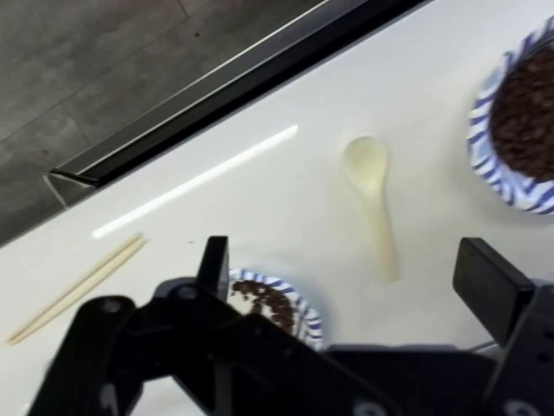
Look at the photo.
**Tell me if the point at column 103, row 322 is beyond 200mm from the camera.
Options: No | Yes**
No

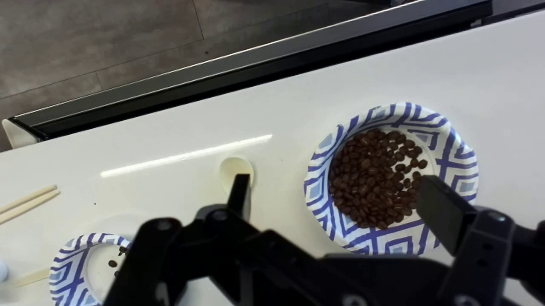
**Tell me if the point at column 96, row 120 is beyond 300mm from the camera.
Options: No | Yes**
Yes

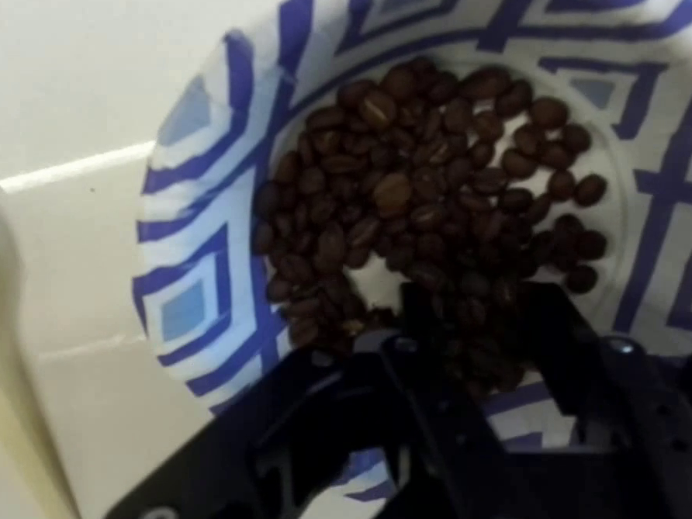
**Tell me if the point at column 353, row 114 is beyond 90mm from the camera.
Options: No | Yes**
Yes

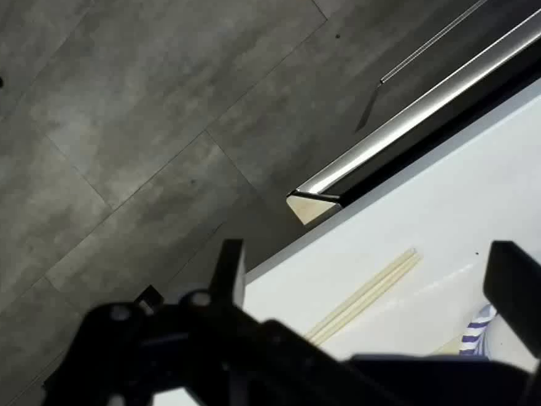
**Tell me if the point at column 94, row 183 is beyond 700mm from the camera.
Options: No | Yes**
Yes

